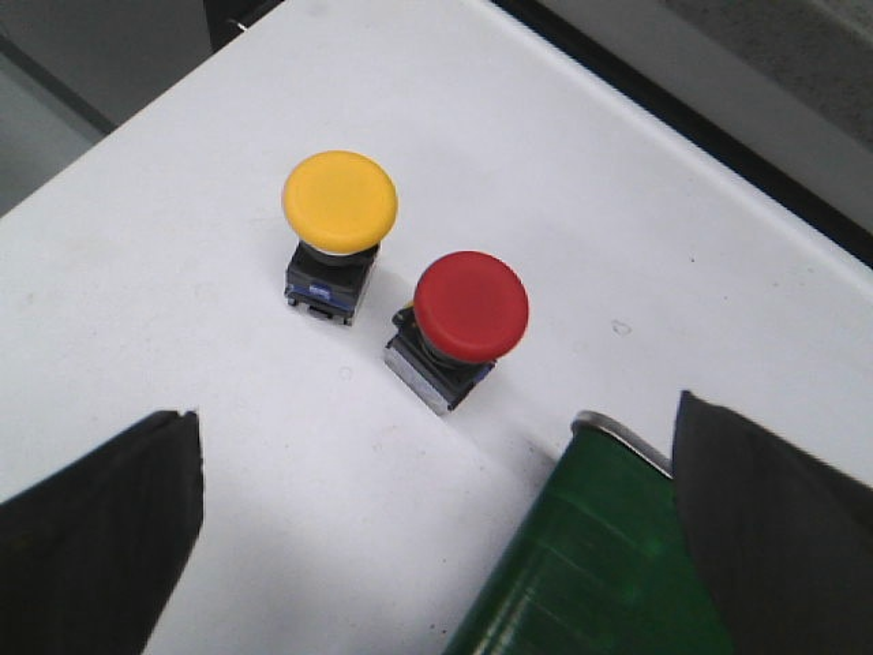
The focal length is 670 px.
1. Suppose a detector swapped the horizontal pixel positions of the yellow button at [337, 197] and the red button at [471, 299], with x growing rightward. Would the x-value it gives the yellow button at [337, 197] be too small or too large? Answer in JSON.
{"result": "too large"}
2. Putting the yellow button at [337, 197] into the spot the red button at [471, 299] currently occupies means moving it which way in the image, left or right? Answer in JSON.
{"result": "right"}
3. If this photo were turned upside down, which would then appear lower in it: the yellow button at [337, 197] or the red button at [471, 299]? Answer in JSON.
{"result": "the yellow button"}
